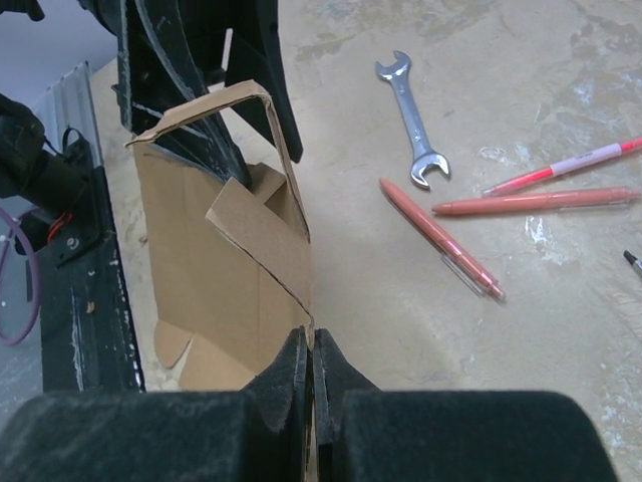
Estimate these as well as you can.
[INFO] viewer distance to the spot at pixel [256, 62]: 0.27m
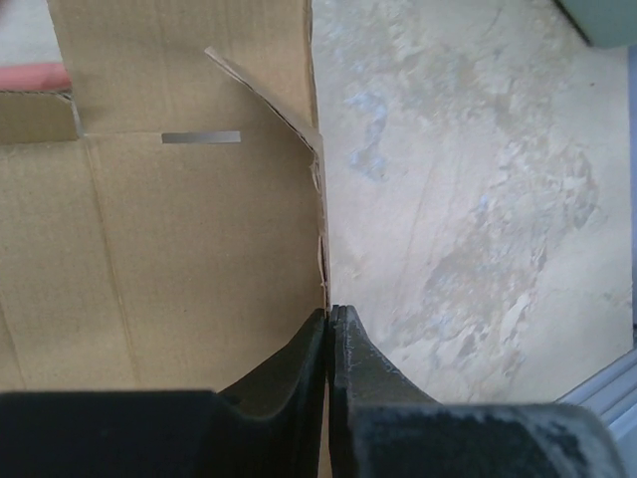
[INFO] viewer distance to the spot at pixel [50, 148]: 0.19m
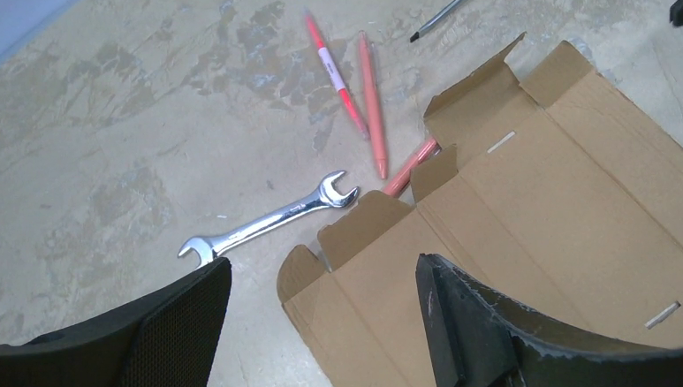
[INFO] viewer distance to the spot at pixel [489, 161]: 0.32m
